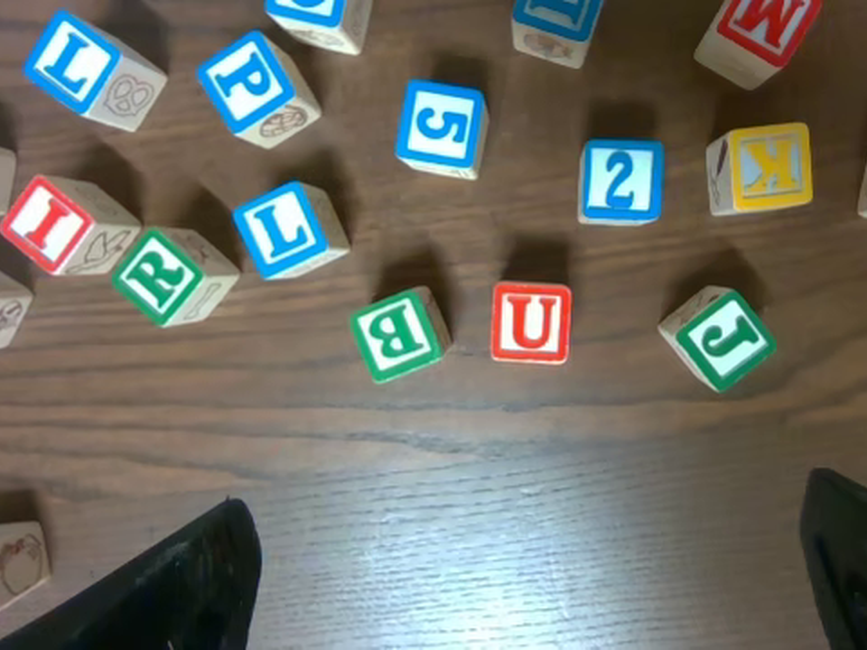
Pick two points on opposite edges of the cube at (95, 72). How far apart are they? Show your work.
Physical size ≈ 3.3 cm
Edge pixels: (73, 111), (116, 38)
Apparent size = √((116 − 73)² + (111 − 38)²) = 85 px
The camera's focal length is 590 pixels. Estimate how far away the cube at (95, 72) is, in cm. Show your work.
Depth = focal length × physical size / apparent size = 590 × 3.3 / 85 = 22.9 cm
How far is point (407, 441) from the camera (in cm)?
26.8
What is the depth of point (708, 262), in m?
0.255
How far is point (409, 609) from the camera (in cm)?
27.6
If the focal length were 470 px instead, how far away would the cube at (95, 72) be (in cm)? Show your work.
Depth = focal length × physical size / apparent size = 470 × 3.3 / 85 = 18.2 cm
